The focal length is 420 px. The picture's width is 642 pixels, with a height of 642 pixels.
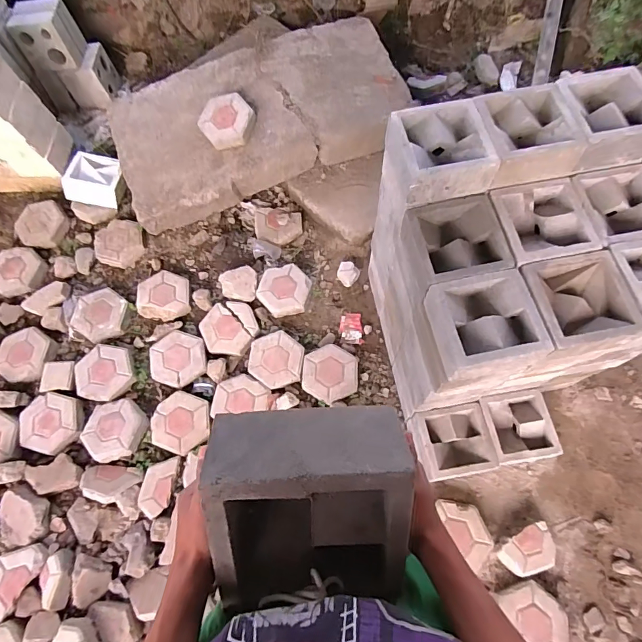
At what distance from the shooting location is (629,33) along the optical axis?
1.558 metres

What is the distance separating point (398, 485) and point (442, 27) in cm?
221.8

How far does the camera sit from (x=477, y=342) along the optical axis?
86.9 cm

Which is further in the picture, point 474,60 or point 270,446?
point 474,60

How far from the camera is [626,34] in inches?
61.56

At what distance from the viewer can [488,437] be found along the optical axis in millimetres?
1255

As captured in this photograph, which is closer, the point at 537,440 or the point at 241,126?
the point at 537,440

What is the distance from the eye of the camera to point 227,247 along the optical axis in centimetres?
174.4

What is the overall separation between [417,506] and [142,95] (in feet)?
6.302

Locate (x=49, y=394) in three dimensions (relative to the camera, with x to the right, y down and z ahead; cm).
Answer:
(-94.1, 25.4, 145.1)

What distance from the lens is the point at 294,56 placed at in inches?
66.09

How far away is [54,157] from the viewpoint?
172.4 cm

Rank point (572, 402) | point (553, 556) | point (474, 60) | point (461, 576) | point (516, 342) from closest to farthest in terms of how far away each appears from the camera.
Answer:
point (461, 576) → point (516, 342) → point (553, 556) → point (572, 402) → point (474, 60)

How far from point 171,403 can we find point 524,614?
4.133ft

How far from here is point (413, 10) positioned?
1922 millimetres

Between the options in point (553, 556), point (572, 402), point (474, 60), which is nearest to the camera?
point (553, 556)

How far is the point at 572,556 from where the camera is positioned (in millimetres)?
1308

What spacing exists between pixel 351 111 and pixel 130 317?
117.6 cm

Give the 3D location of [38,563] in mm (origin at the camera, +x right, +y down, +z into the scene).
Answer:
(-851, 731, 1262)

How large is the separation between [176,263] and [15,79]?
0.829 metres

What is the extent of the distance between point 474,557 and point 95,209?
1.910 metres

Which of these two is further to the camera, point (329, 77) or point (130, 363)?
point (329, 77)

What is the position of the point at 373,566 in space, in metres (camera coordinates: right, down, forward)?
(0.061, 0.282, 0.481)
